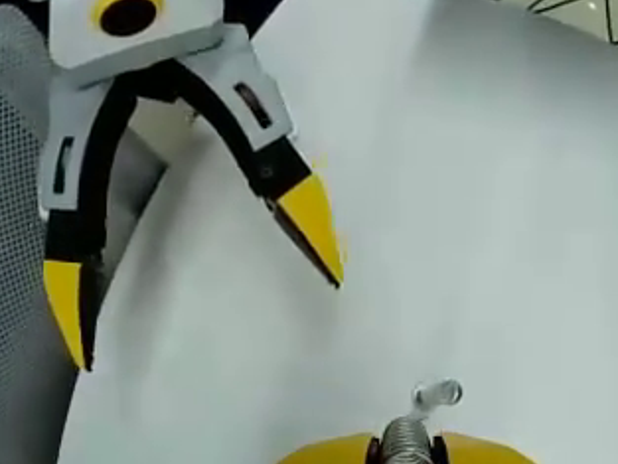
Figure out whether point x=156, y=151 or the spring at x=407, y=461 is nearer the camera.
the spring at x=407, y=461
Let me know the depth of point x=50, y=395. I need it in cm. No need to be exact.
25 cm
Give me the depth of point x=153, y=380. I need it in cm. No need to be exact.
23 cm
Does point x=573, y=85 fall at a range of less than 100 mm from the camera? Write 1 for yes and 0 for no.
0
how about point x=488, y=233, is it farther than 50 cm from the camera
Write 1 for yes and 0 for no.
0
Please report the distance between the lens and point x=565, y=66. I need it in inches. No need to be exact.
12 in
